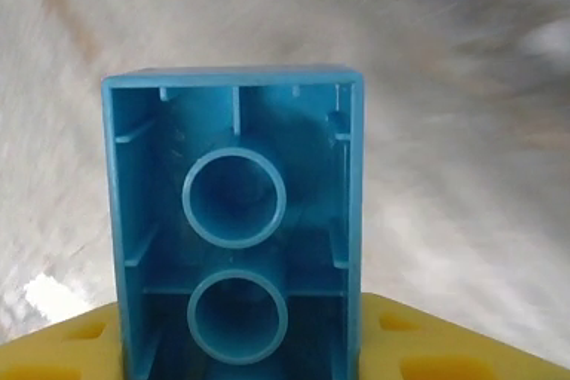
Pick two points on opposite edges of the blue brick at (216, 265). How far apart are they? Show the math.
Real size ≈ 3.0 cm
Opposite edges: (116, 265), (359, 265)
Size in pixels = 359 - 116 = 243 px
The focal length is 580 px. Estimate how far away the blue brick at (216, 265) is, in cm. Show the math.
Depth = focal length × real size / size in pixels = 580 × 3.0 / 243 = 7.2 cm
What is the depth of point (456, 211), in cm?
22.0
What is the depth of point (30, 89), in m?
0.244
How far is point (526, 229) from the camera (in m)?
0.217
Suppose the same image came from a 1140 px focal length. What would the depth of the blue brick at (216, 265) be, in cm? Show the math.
Depth = focal length × real size / size in pixels = 1140 × 3.0 / 243 = 14.1 cm
